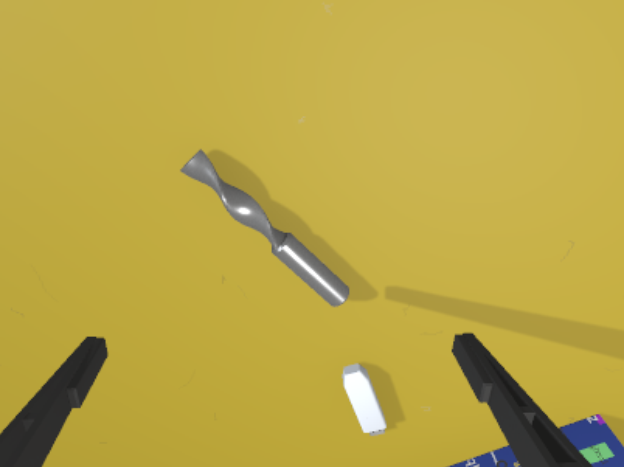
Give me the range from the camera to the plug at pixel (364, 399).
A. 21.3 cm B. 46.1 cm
A

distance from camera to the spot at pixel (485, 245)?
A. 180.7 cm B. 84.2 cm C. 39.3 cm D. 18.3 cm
D

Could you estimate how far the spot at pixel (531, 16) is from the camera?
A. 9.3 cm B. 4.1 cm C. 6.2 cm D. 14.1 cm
D

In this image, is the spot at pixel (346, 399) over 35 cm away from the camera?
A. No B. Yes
A

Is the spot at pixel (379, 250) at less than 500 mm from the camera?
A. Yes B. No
A

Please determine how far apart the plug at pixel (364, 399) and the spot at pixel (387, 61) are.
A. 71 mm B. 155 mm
B

